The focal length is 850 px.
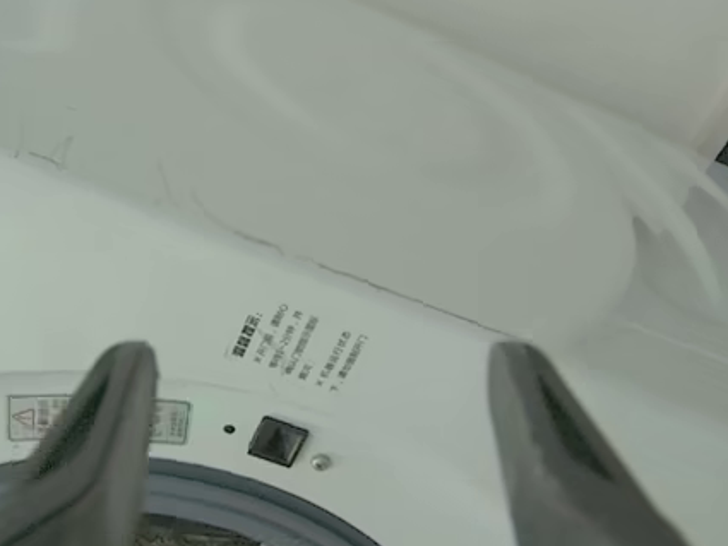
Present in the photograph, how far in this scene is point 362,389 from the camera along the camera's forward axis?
33.5 cm

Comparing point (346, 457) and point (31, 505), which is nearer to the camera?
point (31, 505)

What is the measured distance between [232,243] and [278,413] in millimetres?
96

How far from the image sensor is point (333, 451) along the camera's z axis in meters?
0.377

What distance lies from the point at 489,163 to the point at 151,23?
0.688ft

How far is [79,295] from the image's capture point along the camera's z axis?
12.25 inches

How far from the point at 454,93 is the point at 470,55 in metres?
0.163

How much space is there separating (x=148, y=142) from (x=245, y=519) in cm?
18.5

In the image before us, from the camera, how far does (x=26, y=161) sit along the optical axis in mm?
286

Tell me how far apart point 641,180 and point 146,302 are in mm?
452

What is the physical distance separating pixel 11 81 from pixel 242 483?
203mm

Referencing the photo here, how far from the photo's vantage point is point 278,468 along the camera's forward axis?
38.4 centimetres

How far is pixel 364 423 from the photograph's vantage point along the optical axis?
343mm

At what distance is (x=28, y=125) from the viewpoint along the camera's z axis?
0.301 m

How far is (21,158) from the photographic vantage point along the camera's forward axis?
0.286m

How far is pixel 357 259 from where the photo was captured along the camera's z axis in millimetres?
327

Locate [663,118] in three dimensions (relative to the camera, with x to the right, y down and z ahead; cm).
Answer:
(31.5, -16.3, 92.2)

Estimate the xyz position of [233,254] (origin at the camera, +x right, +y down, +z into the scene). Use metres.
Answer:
(-0.048, -0.007, 0.304)

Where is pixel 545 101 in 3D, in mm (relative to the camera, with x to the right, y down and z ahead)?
(156, -149, 753)
